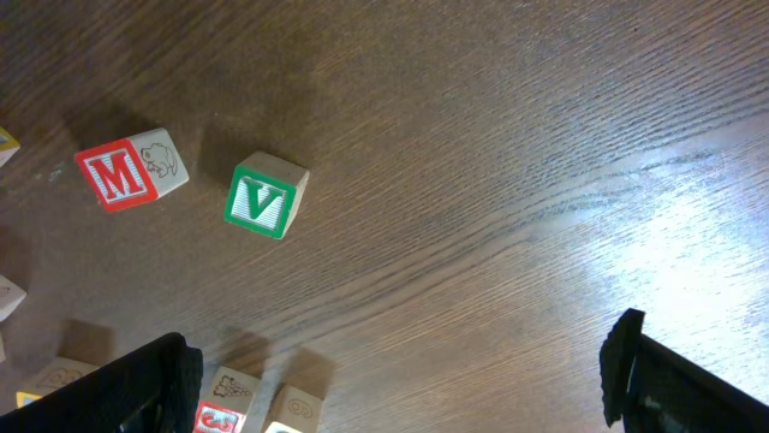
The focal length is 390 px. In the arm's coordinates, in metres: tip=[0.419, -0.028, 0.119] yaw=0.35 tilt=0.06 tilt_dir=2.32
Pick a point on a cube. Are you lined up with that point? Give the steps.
Cube: pixel (225, 403)
Spot straight below the gripper: (387, 194)
Gap right in the image ≈ -0.101 m
Gap up in the image ≈ -0.133 m
Image right, in the arm's axes = (cos(yaw), sin(yaw)) = (cos(0.35), sin(0.35)) = (0.939, 0.343)
Image up, in the arm's axes = (-sin(yaw), cos(yaw)) = (-0.343, 0.939)
Move = gap right × image right + gap up × image up = -0.101 × (0.939, 0.343) + (-0.133) × (-0.343, 0.939) = (-0.049, -0.160) m
New position = tip + move = (0.419, -0.028) + (-0.049, -0.160) = (0.370, -0.188) m
Distance to move = √((-0.049)² + (-0.160)²) = 0.167 m
Lined up (within 0.02 m)? 0.167 ≥ 0.02, so no
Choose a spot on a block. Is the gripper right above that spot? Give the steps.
Block: pixel (135, 170)
Spot straight below the gripper: (387, 194)
Gap right in the image ≈ -0.115 m
Gap up in the image ≈ 0.022 m
Image right, in the arm's axes = (cos(yaw), sin(yaw)) = (cos(0.35), sin(0.35)) = (0.939, 0.343)
Image up, in the arm's axes = (-sin(yaw), cos(yaw)) = (-0.343, 0.939)
Move = gap right × image right + gap up × image up = -0.115 × (0.939, 0.343) + 0.022 × (-0.343, 0.939) = (-0.116, -0.019) m
New position = tip + move = (0.419, -0.028) + (-0.116, -0.019) = (0.303, -0.047) m
Distance to move = √((-0.116)² + (-0.019)²) = 0.118 m
Lined up (within 0.02 m)? 0.118 ≥ 0.02, so no
